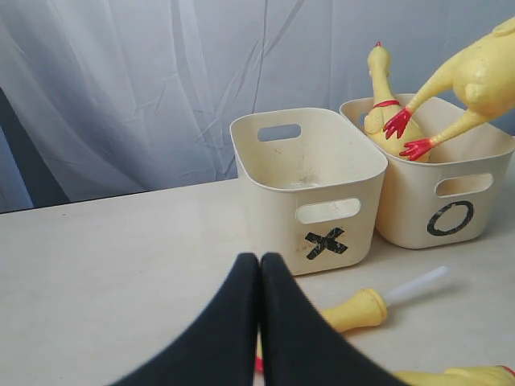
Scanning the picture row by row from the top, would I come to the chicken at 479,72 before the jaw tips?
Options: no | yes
yes
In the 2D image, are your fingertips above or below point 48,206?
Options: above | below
below
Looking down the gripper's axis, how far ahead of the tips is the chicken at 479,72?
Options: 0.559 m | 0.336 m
0.336 m
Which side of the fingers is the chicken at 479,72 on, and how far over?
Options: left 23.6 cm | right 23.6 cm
right 23.6 cm
